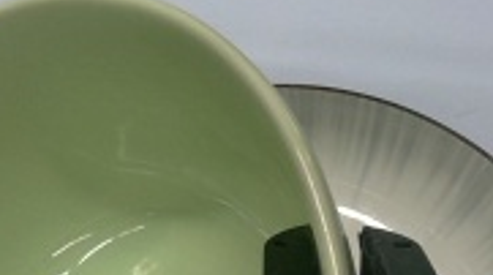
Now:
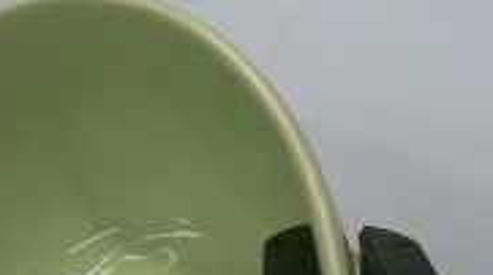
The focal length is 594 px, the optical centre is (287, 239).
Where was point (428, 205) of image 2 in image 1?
out of view
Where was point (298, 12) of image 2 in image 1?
out of view
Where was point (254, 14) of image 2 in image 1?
out of view
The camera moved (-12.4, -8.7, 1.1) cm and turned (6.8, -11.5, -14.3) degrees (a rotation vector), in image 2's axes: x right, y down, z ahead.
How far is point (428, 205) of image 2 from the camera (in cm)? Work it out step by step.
Match in image 1: out of view, so can't triangulate
Estimated depth: about 28.1 cm
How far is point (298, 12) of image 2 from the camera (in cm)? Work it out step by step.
Match in image 1: out of view, so can't triangulate
Estimated depth: about 37.8 cm
